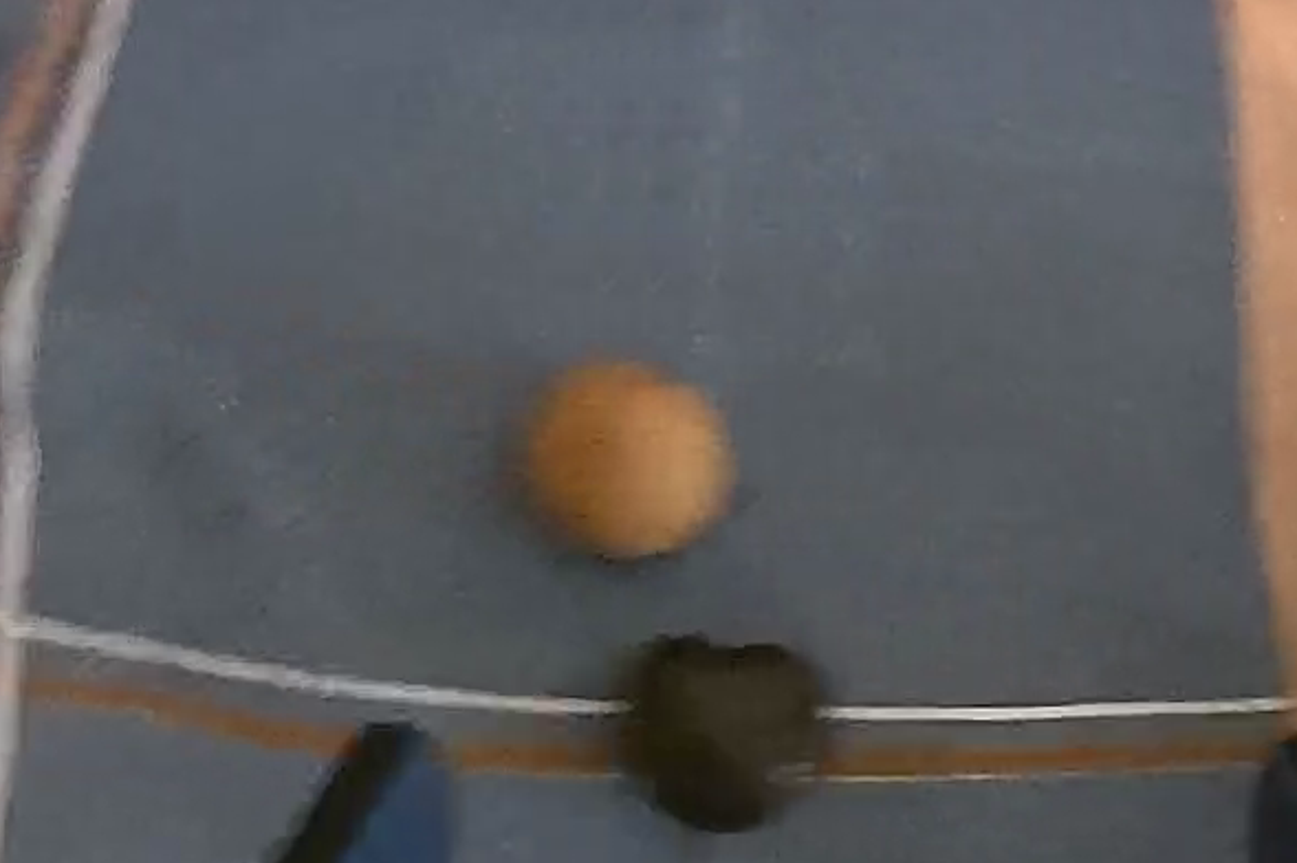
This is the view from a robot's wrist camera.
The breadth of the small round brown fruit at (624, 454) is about 0.03 metres.
